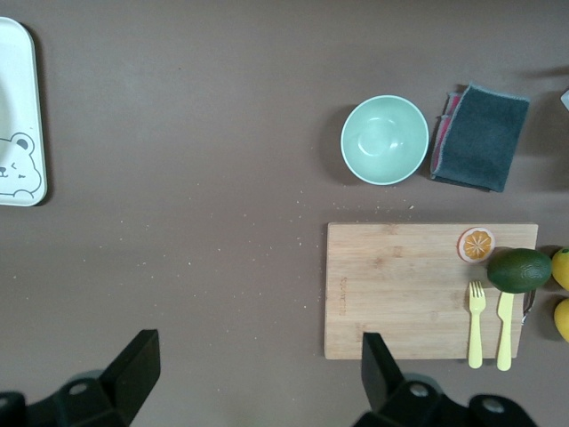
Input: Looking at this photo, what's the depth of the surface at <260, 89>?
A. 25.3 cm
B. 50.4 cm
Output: B. 50.4 cm
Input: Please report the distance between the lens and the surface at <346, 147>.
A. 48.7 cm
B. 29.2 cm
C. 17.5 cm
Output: A. 48.7 cm
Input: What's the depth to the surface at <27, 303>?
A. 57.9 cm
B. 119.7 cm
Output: A. 57.9 cm
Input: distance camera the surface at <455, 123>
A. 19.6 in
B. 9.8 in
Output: A. 19.6 in
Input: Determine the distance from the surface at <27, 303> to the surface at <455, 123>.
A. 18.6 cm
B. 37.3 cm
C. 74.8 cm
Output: C. 74.8 cm
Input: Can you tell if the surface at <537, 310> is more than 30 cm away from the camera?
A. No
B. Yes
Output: B. Yes
